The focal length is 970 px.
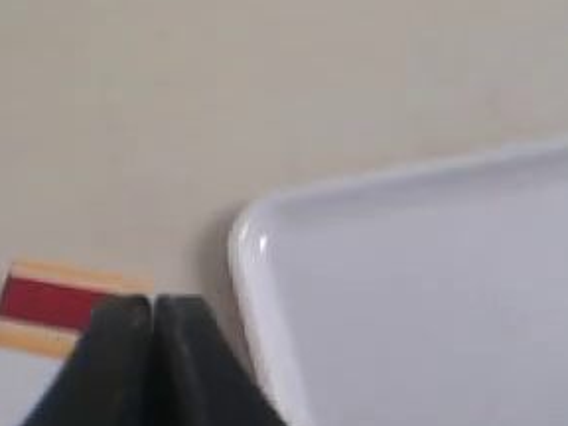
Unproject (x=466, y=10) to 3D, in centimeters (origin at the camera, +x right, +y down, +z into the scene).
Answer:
(9.5, -10.7, 52.0)

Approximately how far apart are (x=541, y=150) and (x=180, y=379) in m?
0.399

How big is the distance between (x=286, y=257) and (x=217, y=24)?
0.143m

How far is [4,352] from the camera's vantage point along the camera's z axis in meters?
0.387

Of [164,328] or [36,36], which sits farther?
[36,36]

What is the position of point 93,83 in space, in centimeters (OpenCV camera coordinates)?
(-9.8, -6.6, 49.1)

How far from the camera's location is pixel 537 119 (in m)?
0.487

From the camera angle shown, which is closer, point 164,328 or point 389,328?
point 164,328

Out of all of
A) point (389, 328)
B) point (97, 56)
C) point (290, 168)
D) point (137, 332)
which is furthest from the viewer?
point (97, 56)

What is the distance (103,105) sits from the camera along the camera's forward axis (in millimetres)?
485

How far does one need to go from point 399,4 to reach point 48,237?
0.733 feet

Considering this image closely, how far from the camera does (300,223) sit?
45.2 centimetres

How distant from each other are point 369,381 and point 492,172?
118 mm

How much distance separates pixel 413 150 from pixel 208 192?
3.94 inches

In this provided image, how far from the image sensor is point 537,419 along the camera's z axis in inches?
16.31

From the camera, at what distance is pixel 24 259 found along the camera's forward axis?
40.7 cm

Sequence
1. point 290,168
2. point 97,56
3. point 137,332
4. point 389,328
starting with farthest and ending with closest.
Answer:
point 97,56 → point 290,168 → point 389,328 → point 137,332

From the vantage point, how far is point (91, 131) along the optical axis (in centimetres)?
47.6

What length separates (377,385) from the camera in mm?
418

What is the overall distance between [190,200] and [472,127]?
14.1cm

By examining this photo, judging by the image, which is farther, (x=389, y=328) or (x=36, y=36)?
(x=36, y=36)

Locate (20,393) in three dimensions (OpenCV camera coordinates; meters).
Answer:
(-0.103, 0.070, 0.379)

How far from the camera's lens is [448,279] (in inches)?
17.44
